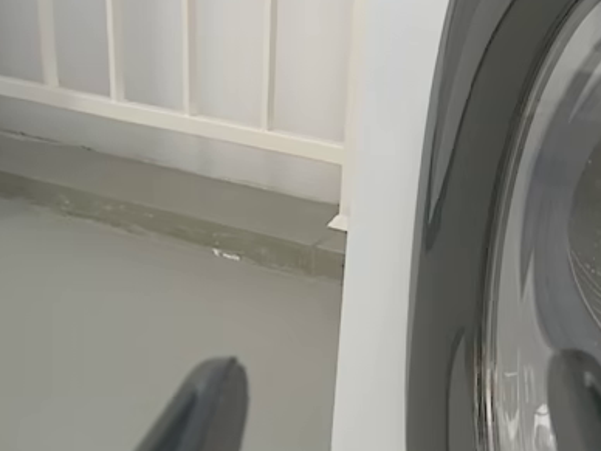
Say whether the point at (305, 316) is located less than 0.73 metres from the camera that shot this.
No
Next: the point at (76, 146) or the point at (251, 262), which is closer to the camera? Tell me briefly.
Should be the point at (251, 262).
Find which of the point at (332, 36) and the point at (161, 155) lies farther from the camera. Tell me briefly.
Probably the point at (161, 155).
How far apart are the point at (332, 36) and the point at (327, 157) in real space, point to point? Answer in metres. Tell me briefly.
approx 0.24 metres
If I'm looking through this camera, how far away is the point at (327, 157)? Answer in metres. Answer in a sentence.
That's 1.59 metres.
